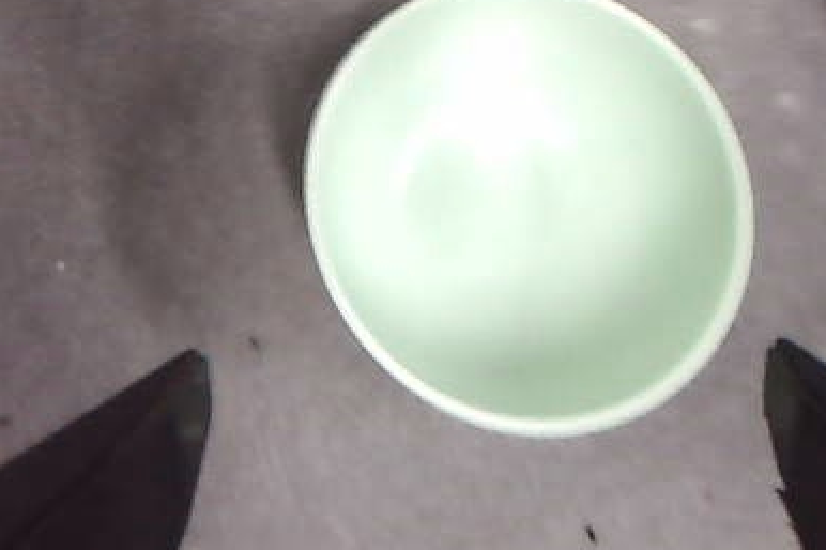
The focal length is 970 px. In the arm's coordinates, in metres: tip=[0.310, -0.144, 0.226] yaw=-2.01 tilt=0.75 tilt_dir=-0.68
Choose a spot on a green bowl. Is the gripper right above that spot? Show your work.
Green bowl: pixel (529, 187)
Spot straight below the gripper: (361, 460)
Error right in the image ≈ 0.054 m
Error up in the image ≈ 0.089 m
Image right, in the arm's axes = (cos(yaw), sin(yaw)) = (cos(-2.01), sin(-2.01)) = (-0.425, -0.905)
Image up, in the arm's axes = (-sin(yaw), cos(yaw)) = (0.905, -0.425)
Move = error right × image right + error up × image up = 0.054 × (-0.425, -0.905) + 0.089 × (0.905, -0.425) = (0.058, -0.087) m
New position = tip + move = (0.310, -0.144) + (0.058, -0.087) = (0.368, -0.231) m
Length of the move = √(0.058² + (-0.087)²) = 0.105 m
Lined up (within 0.02 m)? 0.105 ≥ 0.02, so no
